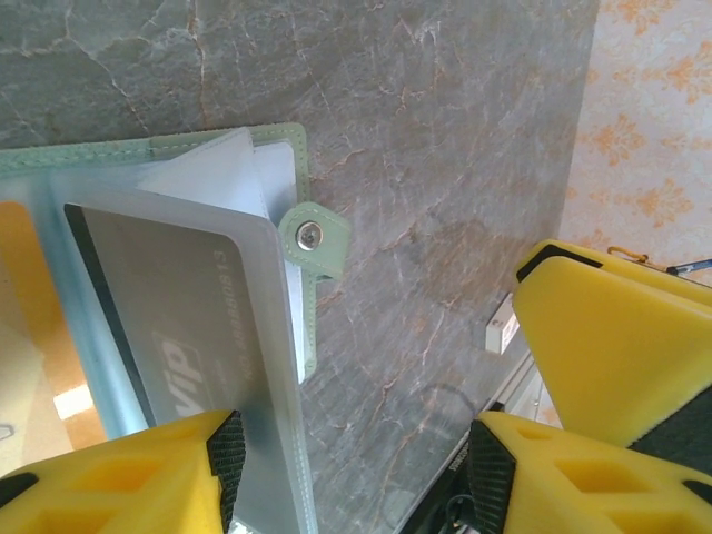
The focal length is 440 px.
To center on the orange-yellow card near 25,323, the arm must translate left.
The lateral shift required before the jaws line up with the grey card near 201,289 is 2.8 cm to the left.
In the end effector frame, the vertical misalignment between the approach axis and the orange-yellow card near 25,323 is 2.0 cm up.
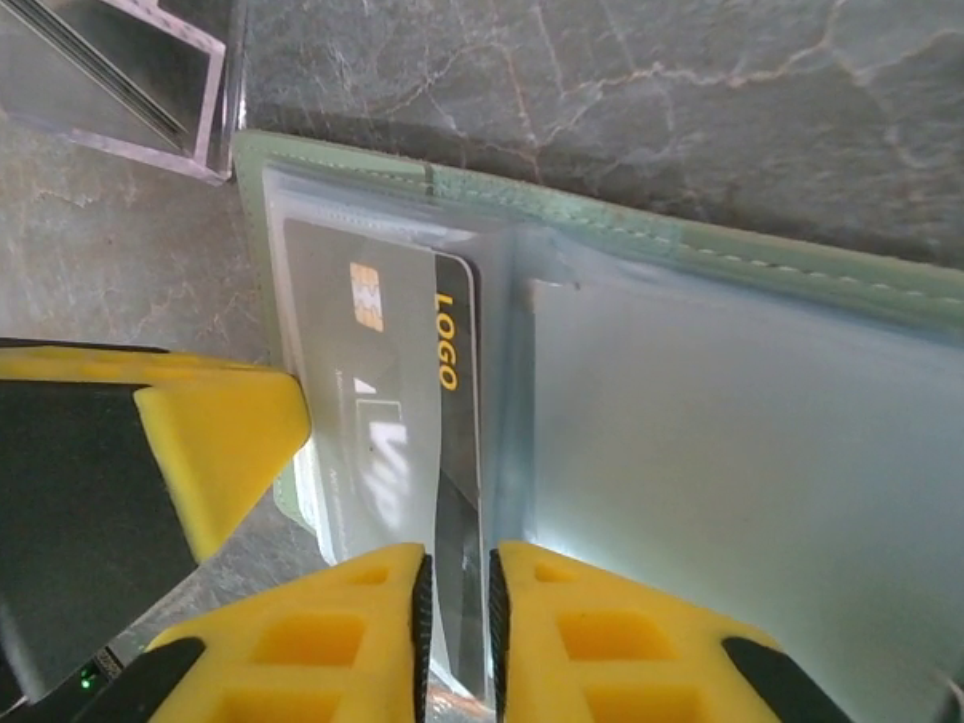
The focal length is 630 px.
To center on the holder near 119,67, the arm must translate left.
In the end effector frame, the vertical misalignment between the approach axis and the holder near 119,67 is 6.6 cm up.
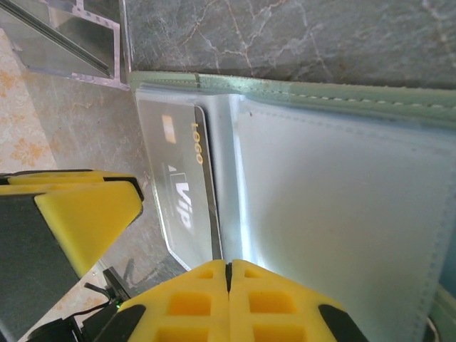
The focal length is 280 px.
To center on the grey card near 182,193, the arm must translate left.
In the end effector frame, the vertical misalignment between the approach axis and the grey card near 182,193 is 1.0 cm up.
